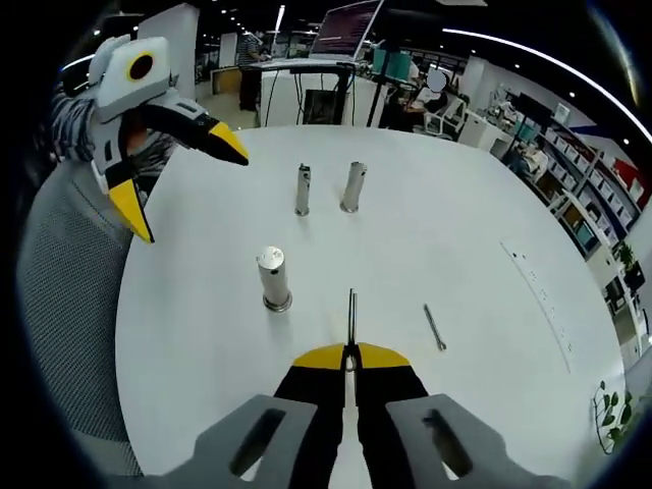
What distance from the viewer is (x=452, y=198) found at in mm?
363

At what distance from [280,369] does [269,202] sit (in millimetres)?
202

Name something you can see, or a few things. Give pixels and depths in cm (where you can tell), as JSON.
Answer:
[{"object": "cotter pin", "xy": [350, 314]}, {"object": "lone pin", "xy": [272, 276], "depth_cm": 14.1}]

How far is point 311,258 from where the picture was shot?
0.730 ft

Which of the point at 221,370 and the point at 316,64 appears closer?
the point at 221,370

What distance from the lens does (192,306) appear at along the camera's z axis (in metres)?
0.16

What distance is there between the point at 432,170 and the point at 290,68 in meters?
0.41

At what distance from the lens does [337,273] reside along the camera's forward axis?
21.6 centimetres

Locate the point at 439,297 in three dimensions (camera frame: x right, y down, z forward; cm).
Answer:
(11.1, 5.4, 21.7)

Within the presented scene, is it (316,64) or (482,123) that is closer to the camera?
(316,64)

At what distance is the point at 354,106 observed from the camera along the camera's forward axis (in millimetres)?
1598

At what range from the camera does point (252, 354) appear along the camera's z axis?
151mm

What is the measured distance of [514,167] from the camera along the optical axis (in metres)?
2.55

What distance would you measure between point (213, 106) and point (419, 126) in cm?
356.9

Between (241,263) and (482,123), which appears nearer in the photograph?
(241,263)

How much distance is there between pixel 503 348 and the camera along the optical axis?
181mm

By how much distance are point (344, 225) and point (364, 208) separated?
4.8 cm

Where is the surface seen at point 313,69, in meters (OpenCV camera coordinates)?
(-0.068, -0.474, 0.421)
